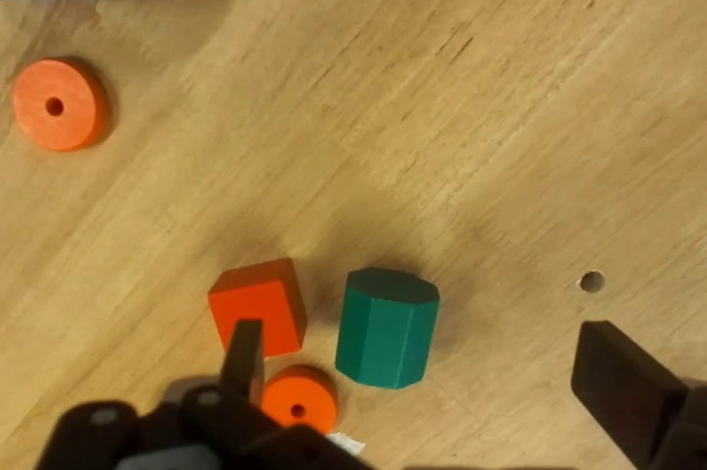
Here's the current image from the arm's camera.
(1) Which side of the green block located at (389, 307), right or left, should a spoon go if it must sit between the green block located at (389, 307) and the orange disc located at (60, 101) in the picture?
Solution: left
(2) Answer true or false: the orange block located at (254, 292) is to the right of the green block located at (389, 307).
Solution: false
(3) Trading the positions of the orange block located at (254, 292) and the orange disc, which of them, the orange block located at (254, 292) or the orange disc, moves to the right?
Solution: the orange disc
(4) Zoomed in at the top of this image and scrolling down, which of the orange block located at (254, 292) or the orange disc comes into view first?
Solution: the orange disc
